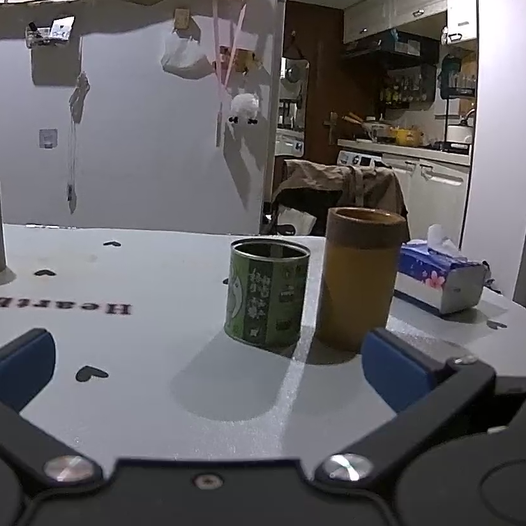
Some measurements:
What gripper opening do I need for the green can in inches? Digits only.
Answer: 2.7
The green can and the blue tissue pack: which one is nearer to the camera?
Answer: green can
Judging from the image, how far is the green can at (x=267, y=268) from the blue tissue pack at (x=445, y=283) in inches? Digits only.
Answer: 8.8
